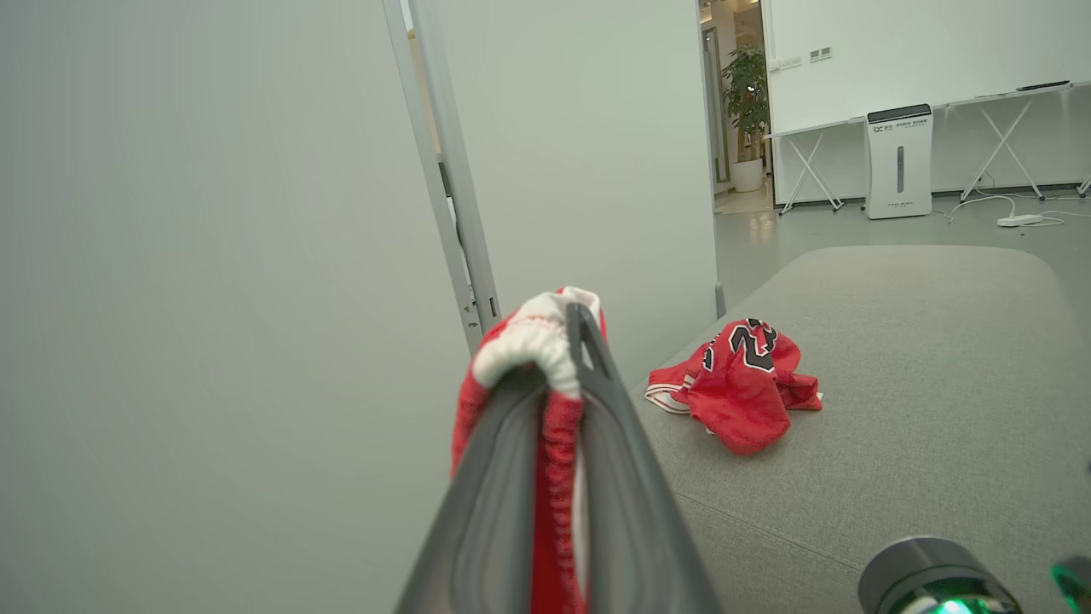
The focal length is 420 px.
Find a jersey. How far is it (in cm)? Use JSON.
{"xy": [736, 386], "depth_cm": 46.0}
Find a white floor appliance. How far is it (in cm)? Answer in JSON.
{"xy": [899, 126], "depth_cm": 263.1}
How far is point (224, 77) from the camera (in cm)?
44.4
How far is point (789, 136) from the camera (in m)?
3.414
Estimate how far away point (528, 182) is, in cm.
78.2
